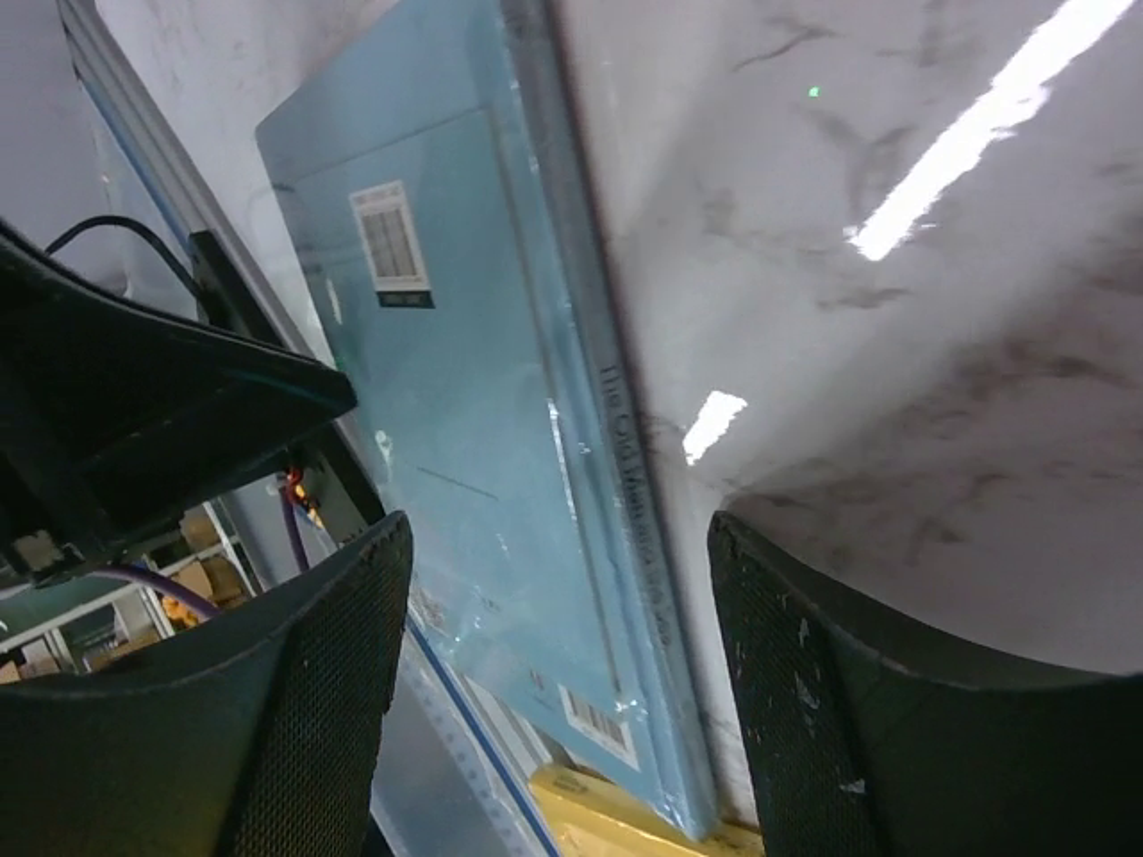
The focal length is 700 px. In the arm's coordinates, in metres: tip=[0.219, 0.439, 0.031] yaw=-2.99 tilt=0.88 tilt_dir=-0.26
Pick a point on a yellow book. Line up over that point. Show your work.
Yellow book: at (597, 820)
Where the gripper would land: (615, 494)
Error right in the picture: about -0.001 m
Error up in the picture: about -0.134 m
Picture right, in the arm's axes = (cos(yaw), sin(yaw)) = (cos(-2.99), sin(-2.99)) = (-0.989, -0.151)
Picture up, in the arm's axes = (-sin(yaw), cos(yaw)) = (0.151, -0.989)
Move = error right * picture right + error up * picture up = -0.001 * (-0.989, -0.151) + (-0.134) * (0.151, -0.989) = (-0.019, 0.133) m
Target = tip + move = (0.219, 0.439) + (-0.019, 0.133) = (0.200, 0.572) m
Length of the move = sqrt((-0.019)^2 + 0.133^2) = 0.134 m
Lined up already (within 0.02 m)? 0.134 >= 0.02, so no
